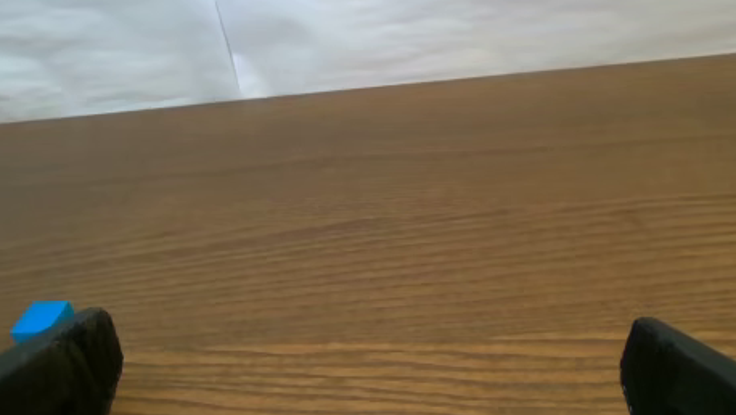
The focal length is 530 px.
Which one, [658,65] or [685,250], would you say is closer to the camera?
[685,250]

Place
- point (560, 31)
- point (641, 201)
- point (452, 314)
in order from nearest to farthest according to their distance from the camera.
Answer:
point (452, 314) < point (641, 201) < point (560, 31)

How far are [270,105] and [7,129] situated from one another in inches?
14.20

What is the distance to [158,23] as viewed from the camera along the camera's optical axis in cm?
60.6

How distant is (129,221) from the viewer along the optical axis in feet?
1.529

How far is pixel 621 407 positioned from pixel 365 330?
0.145 m

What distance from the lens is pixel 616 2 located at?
553 millimetres

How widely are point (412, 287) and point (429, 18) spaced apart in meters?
0.348

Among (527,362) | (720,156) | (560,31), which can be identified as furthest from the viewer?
(560,31)

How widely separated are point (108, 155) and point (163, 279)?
25.2cm

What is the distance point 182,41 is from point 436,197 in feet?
1.255

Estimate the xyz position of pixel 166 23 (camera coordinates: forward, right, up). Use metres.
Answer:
(0.605, -0.236, 0.216)

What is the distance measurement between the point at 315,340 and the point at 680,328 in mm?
212

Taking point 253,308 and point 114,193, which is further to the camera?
point 114,193

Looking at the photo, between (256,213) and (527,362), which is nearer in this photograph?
(527,362)

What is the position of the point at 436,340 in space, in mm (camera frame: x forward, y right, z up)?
(317, 41, -79)

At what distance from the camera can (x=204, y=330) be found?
34.8cm

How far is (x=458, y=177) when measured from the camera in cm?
45.2

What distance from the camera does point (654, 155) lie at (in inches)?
17.33

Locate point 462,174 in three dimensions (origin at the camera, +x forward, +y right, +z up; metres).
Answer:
(0.456, 0.081, 0.029)

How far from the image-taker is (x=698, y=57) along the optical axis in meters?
0.582

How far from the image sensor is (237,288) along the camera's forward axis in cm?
37.6

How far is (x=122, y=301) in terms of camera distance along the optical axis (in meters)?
0.381
